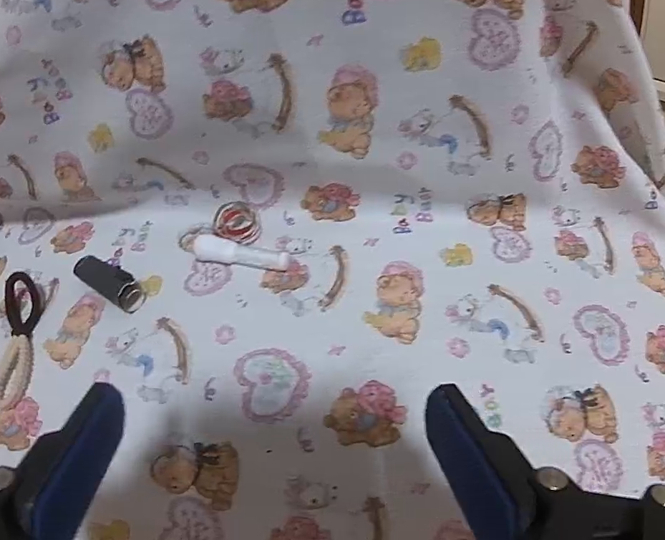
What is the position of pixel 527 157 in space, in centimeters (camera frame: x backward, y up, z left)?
(-21.2, 5.8, -10.5)

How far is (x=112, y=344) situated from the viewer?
0.196 meters

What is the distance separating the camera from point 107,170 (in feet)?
0.719

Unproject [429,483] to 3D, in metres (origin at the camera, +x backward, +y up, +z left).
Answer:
(-0.152, -0.081, -0.039)

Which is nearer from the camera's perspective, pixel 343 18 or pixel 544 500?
pixel 544 500

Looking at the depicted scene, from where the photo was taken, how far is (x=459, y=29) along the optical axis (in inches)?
6.51

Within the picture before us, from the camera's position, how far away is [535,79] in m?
0.181

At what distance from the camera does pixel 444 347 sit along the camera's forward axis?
193mm

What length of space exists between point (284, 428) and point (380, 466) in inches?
1.64

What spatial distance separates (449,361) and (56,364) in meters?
0.192

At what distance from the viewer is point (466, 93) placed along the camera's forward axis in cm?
18.8

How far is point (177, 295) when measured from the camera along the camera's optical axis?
21.6cm

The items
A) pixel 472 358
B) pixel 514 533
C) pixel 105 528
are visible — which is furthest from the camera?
pixel 472 358

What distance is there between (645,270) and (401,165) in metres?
0.165

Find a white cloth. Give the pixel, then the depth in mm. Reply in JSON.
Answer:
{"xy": [421, 330], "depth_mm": 199}

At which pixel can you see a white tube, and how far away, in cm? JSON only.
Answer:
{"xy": [239, 253], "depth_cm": 22.6}

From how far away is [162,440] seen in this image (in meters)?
0.164

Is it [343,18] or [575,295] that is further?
[575,295]

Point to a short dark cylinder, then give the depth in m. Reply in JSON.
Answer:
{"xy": [108, 284], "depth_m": 0.208}

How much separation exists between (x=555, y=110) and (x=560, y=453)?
0.167 metres
